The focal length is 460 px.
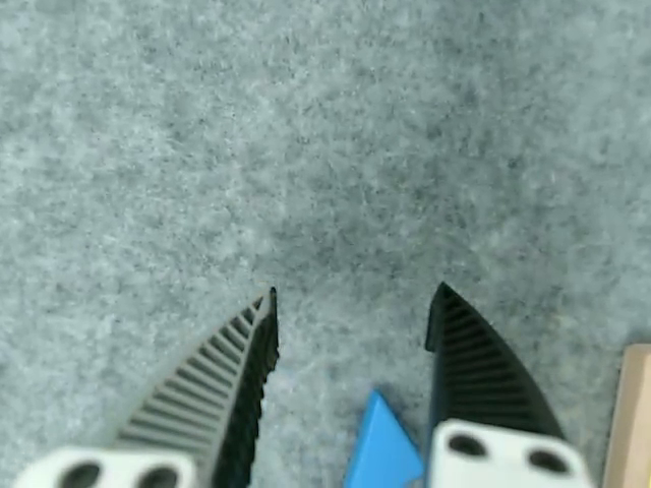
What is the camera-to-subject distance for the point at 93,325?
0.14 m

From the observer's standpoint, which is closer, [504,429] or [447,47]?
[504,429]

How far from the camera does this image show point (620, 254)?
152 mm

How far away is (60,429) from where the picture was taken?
0.14m

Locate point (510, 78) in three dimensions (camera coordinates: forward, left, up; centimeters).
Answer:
(14.0, -5.9, 4.8)

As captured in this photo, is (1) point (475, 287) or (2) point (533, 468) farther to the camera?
(1) point (475, 287)

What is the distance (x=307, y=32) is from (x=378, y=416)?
0.383ft

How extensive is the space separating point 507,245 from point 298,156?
72 mm

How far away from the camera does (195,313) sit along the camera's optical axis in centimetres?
13.9

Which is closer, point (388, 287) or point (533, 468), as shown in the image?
point (533, 468)

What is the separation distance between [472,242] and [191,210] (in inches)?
3.42

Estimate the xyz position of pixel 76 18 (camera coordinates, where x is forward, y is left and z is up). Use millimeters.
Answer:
(126, 65, 60)

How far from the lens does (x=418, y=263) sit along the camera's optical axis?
5.73 inches

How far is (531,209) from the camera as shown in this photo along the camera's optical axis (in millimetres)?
147

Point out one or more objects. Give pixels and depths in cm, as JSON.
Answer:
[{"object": "blue triangle", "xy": [381, 447], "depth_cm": 14.5}]

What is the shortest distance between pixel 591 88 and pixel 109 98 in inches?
5.63

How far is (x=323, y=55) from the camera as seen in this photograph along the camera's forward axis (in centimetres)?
13.5

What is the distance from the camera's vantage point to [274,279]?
0.14m
